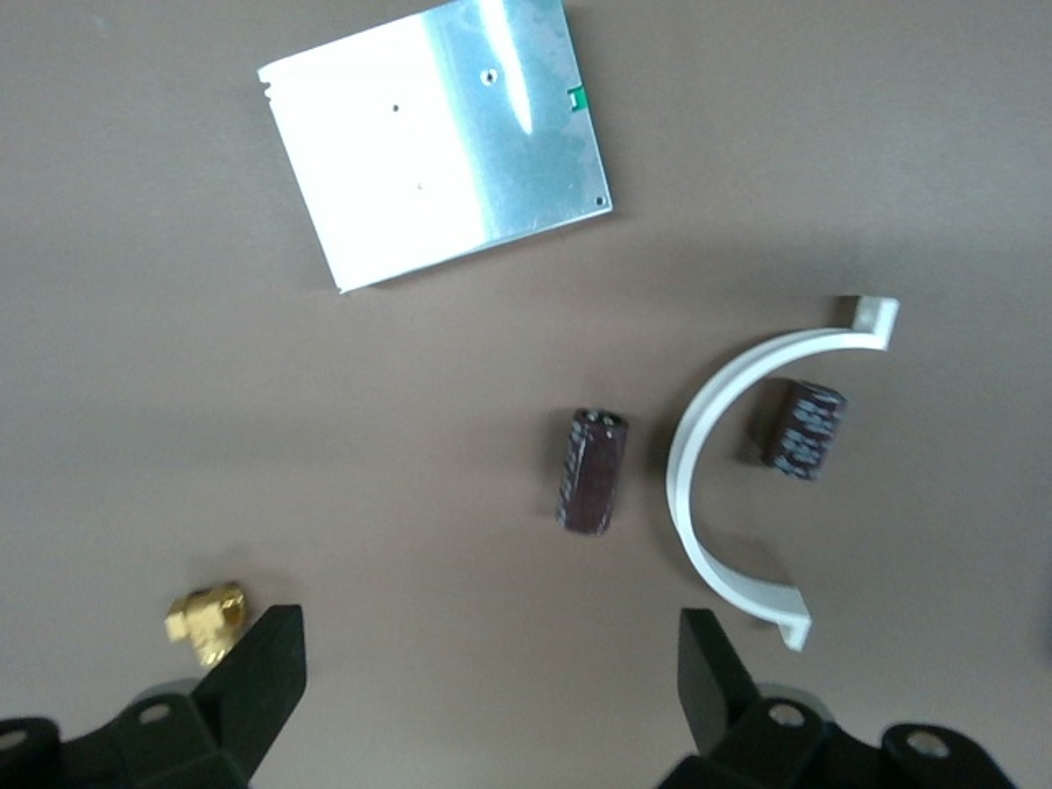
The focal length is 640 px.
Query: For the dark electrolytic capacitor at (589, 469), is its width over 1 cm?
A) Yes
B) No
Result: A
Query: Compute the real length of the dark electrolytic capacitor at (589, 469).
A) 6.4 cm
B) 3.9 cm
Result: A
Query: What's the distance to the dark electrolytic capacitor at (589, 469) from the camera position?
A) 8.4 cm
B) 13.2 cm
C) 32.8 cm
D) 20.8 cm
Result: C
